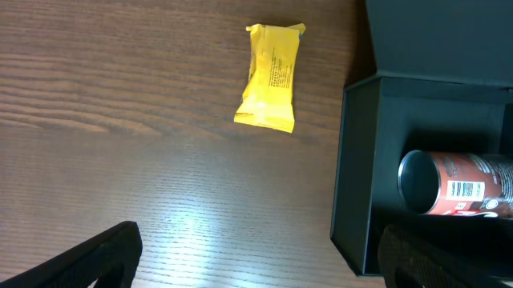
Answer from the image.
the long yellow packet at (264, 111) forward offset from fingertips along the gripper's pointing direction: 0.19 m
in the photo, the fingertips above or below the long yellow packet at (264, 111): below
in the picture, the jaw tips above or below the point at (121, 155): below
